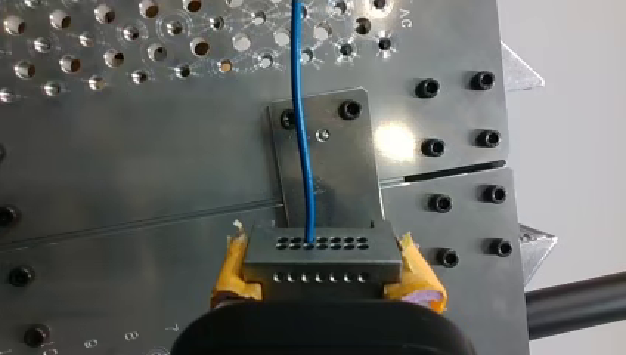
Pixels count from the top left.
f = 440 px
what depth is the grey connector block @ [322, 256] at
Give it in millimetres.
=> 121 mm
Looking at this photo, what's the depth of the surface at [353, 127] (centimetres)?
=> 22.3 cm
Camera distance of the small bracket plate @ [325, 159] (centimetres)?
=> 22.3 cm
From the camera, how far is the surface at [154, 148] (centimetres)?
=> 21.7 cm
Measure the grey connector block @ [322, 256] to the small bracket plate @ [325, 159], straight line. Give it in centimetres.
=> 10.7 cm
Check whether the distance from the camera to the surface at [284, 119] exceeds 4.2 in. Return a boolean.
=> true
